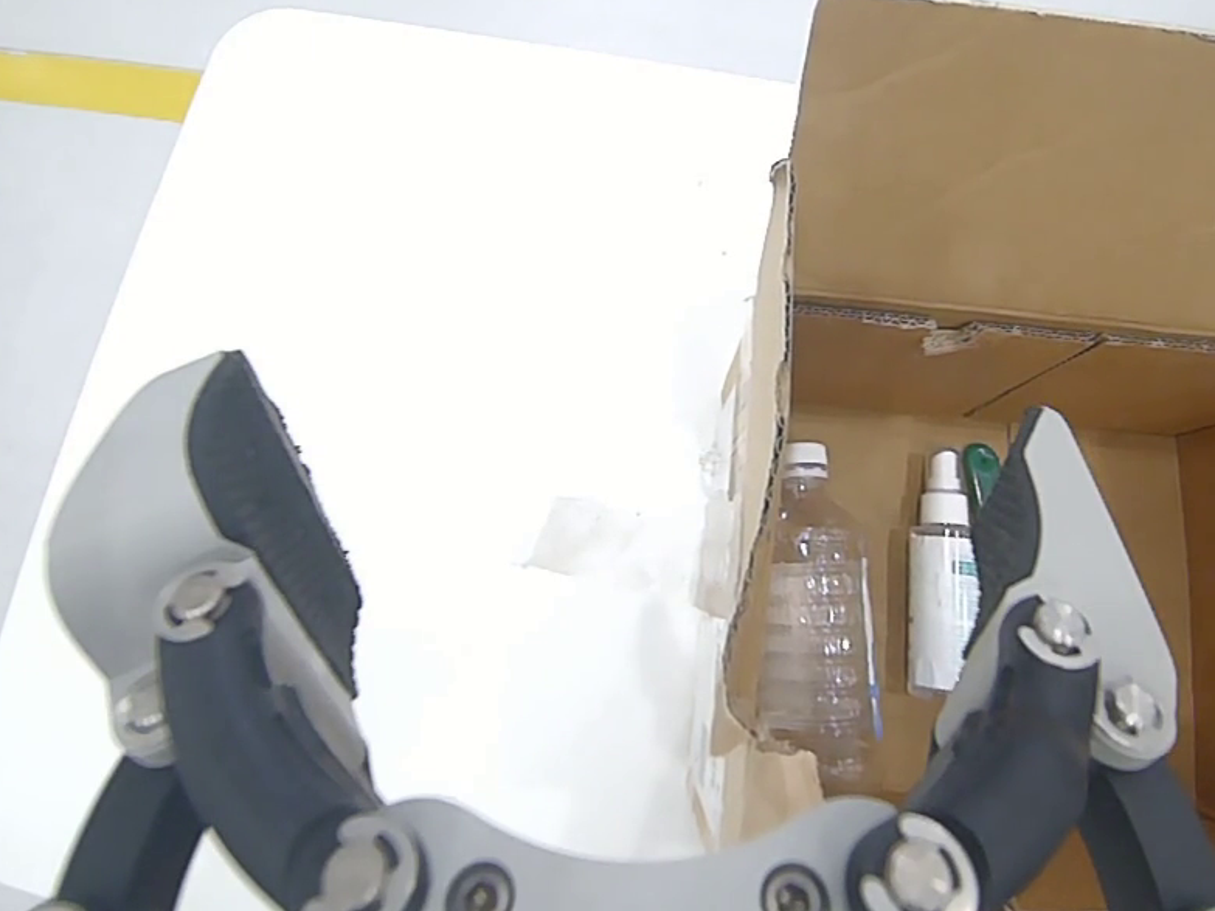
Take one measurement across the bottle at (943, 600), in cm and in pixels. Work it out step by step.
Actual size ≈ 13.2 cm
Endpoints: (943, 450), (943, 691)
Size in pixels = 691 - 450 = 241 px
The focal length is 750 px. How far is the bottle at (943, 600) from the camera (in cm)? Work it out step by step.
Distance from the camera = focal length · actual size / size in pixels = 750 · 13.2 / 241 = 41.1 cm
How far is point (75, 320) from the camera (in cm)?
109.6
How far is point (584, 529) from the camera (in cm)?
45.0
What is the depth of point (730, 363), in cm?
48.0
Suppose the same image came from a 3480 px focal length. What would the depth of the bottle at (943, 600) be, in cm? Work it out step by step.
Distance from the camera = focal length · actual size / size in pixels = 3480 · 13.2 / 241 = 190.6 cm
